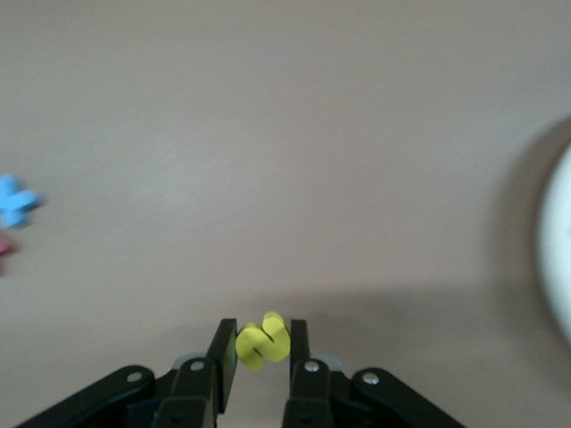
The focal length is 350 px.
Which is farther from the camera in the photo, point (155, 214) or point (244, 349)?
point (155, 214)

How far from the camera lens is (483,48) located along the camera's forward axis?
0.733 feet

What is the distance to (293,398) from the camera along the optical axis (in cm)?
9.6

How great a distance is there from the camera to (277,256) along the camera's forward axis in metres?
0.213

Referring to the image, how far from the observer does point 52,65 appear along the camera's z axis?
8.67 inches

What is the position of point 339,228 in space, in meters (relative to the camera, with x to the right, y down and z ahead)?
(0.032, 0.008, 0.214)

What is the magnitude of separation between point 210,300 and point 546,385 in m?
0.211

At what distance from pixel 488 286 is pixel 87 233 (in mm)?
250

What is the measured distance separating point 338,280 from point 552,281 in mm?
125

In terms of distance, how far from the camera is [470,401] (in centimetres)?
20.8

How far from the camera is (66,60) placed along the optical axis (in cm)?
22.1

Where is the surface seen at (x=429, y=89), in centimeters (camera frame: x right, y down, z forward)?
(9.1, -8.1, 22.1)

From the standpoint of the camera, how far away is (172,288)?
211mm

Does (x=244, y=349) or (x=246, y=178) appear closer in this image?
(x=244, y=349)

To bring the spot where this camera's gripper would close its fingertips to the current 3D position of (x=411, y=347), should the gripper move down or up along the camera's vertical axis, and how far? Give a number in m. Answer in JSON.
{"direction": "down", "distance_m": 0.021}

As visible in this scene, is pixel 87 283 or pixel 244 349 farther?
pixel 87 283

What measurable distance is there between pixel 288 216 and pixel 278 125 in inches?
2.29

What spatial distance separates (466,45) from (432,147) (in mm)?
73

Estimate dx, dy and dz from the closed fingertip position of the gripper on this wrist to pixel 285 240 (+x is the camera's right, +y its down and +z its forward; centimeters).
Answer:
(1.0, -4.4, 5.0)

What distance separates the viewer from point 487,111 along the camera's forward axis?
220 mm

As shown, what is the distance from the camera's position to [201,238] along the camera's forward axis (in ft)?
0.698

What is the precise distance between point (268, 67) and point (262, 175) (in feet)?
0.231

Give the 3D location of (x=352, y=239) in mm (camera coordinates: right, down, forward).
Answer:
(40, 15, 214)

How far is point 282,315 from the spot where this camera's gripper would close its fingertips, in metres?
0.047

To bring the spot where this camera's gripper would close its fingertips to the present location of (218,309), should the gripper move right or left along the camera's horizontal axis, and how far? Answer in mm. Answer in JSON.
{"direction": "left", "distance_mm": 32}
